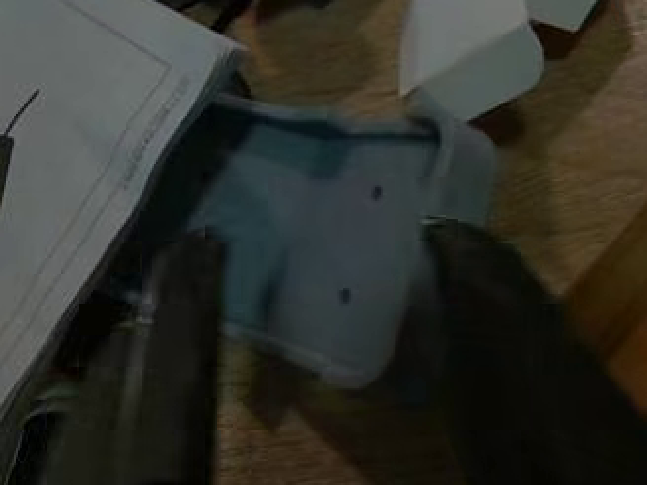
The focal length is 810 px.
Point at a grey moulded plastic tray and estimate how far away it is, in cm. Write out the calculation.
Position in the image: (318, 200)
Opposite edges: (255, 344), (351, 121)
Apparent size = √((351 − 255)² + (344 − 121)²) = 243 px
Actual size ≈ 4.2 cm
Depth = focal length × actual size / apparent size = 810 × 4.2 / 243 = 14.0 cm
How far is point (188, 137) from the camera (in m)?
0.16
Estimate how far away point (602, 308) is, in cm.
11.2
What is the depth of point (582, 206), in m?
0.13
